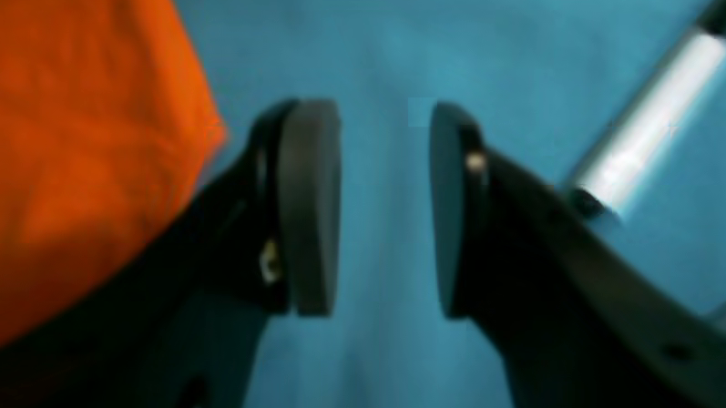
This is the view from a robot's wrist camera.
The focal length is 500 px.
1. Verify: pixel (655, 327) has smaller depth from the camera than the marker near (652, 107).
Yes.
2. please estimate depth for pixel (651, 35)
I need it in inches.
I'd say 9.1 in.
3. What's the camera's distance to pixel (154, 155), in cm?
Maybe 19.5 cm.
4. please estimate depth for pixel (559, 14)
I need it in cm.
Approximately 23.1 cm.
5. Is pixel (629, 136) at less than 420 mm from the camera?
Yes.
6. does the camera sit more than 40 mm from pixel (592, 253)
Yes.
